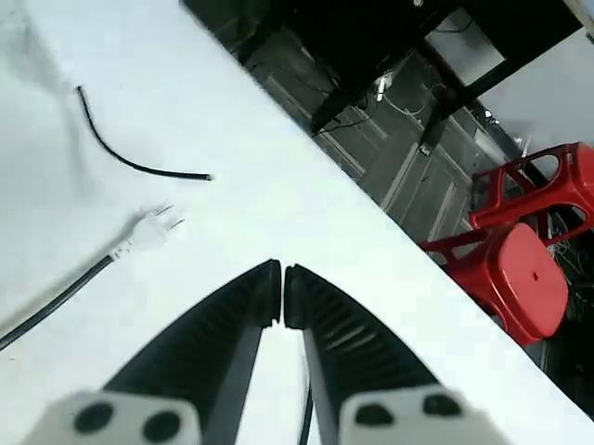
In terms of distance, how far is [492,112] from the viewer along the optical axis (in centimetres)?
219.7

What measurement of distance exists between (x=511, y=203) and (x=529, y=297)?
83.2 centimetres

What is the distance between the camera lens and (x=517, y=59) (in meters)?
1.59

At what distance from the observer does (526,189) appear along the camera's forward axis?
2.03 meters

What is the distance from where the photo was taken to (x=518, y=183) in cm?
202.4

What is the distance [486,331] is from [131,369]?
1.418ft

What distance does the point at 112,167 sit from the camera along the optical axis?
29.8cm

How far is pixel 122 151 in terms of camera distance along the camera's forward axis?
0.31 meters

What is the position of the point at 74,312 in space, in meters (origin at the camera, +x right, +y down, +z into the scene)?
(-0.130, 0.058, 0.253)

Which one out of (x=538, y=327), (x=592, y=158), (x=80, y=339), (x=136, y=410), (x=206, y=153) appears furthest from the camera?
(x=592, y=158)

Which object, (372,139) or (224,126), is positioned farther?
(372,139)

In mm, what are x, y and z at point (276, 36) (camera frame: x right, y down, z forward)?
(-61, -686, 1609)

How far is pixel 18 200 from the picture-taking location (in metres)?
0.26

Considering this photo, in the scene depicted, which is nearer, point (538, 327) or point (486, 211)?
point (538, 327)

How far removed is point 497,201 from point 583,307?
30.80 inches

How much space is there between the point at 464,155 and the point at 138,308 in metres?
2.05

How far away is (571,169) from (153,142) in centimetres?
177.8

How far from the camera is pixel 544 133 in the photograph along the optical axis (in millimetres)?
2129

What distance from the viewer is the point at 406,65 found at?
2085 mm

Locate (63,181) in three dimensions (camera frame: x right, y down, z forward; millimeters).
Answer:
(-150, -23, 277)

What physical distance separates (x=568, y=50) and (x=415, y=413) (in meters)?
2.26

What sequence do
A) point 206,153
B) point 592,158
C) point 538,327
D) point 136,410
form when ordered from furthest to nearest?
point 592,158 > point 538,327 > point 206,153 > point 136,410

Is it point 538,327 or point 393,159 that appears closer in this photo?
point 538,327
